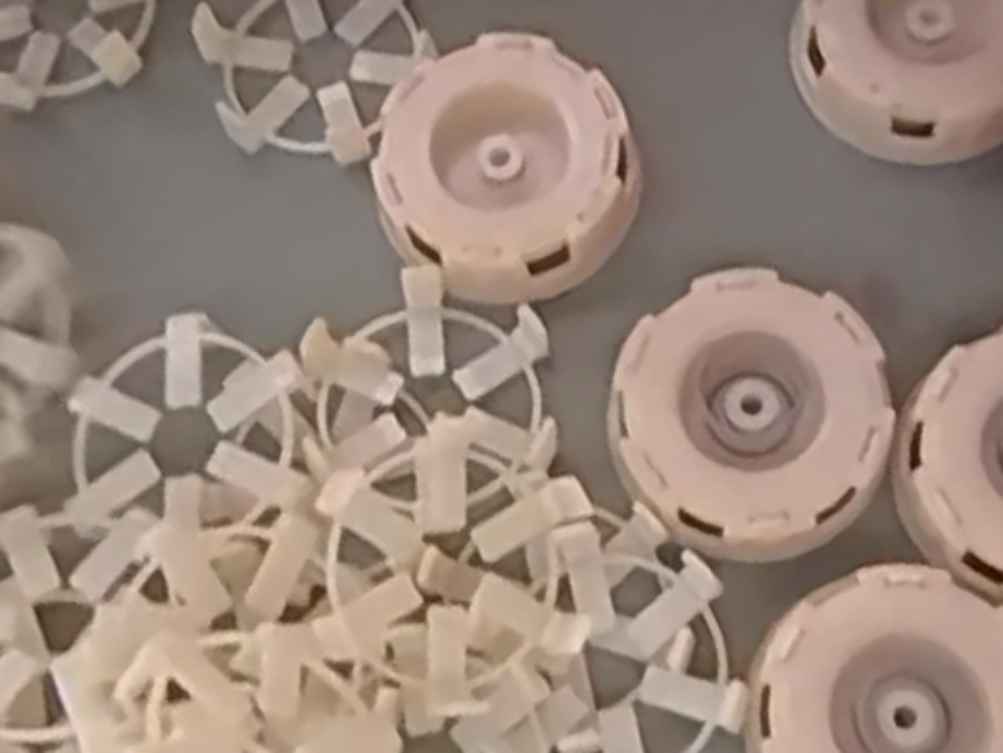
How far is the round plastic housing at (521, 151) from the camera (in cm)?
32.5
